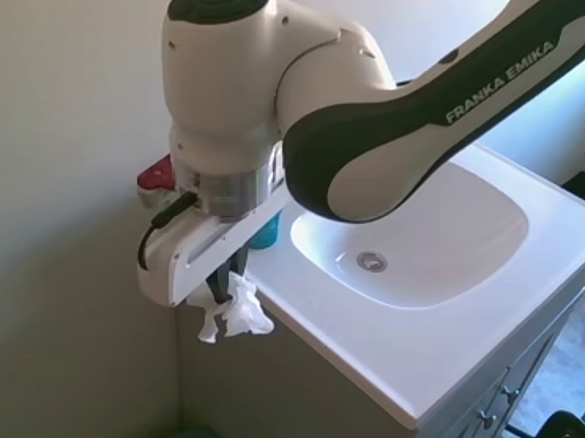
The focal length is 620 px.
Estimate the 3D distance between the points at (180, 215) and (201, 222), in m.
0.021
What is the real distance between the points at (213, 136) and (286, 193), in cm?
17.5
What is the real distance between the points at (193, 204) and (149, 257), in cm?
5.8
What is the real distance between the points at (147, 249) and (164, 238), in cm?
1.8
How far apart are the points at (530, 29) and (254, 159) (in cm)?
22.7
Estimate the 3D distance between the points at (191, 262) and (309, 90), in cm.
19.4
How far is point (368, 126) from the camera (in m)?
0.403
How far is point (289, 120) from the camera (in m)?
0.447
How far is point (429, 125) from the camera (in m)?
0.409
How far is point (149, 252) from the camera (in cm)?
51.1
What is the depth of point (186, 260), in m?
0.540
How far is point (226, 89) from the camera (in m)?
0.441
